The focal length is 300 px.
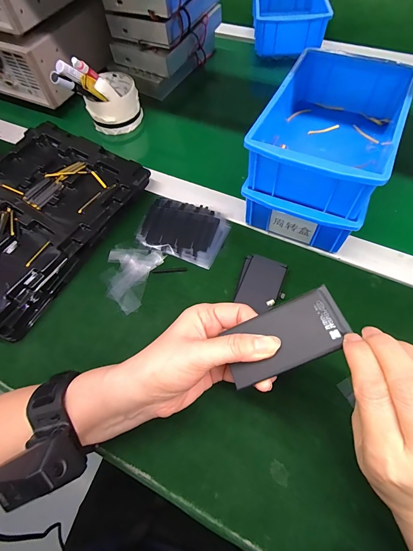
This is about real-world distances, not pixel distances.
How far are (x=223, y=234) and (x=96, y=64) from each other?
471 millimetres

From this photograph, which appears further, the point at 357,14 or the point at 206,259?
the point at 357,14

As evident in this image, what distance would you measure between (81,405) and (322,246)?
0.299m

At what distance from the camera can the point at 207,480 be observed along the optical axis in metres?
0.263

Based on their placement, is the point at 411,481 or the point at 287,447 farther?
the point at 287,447

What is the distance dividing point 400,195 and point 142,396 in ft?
1.948

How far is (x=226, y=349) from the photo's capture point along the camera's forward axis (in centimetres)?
20.6

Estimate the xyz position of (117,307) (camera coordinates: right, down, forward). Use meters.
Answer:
(-0.102, 0.037, 0.344)

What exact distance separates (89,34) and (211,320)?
601 mm

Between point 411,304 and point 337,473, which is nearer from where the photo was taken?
point 337,473

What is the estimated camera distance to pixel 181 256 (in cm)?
37.3

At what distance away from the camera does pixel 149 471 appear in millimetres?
269

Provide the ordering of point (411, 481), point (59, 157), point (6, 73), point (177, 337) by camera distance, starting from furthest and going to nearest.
point (6, 73)
point (59, 157)
point (177, 337)
point (411, 481)

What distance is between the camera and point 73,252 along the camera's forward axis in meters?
0.357

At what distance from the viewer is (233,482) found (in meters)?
0.261

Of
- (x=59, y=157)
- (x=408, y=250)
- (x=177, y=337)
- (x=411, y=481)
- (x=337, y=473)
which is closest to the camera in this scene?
(x=411, y=481)

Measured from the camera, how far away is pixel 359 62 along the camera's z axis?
1.181 feet

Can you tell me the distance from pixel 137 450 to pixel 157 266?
0.198 metres

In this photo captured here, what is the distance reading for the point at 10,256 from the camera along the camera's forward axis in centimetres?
36.4

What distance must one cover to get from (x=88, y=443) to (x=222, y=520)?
12.9cm

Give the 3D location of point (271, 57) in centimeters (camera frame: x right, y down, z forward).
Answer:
(12.7, -42.6, 58.4)

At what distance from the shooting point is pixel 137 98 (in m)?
0.485

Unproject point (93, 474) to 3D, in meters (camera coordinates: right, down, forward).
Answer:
(-0.210, 0.369, 0.554)
